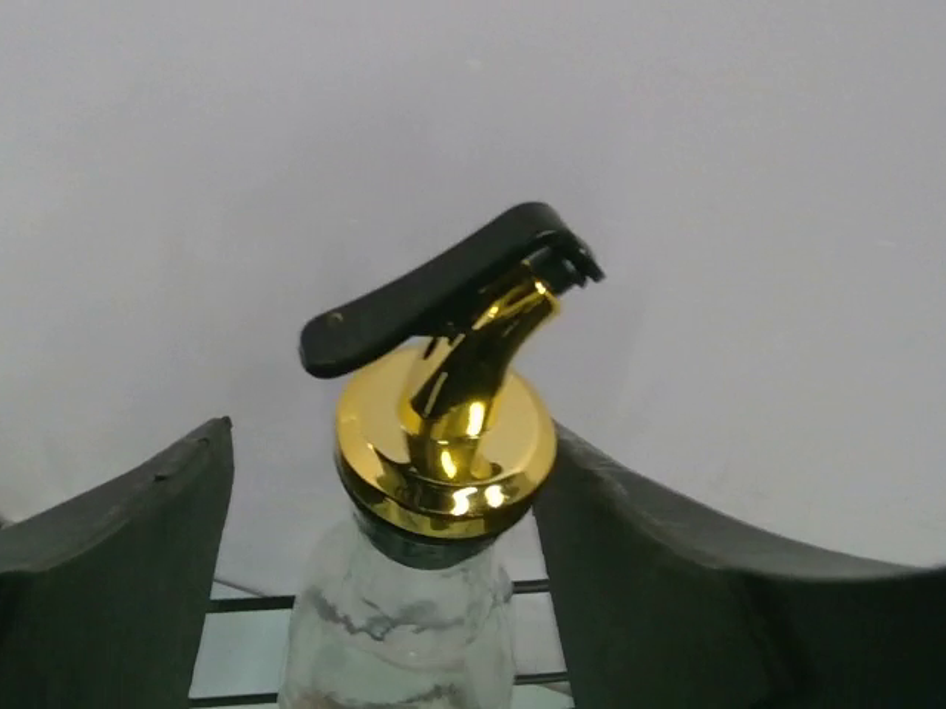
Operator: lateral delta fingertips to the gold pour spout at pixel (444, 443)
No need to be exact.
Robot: Looks like 1 cm to the right.
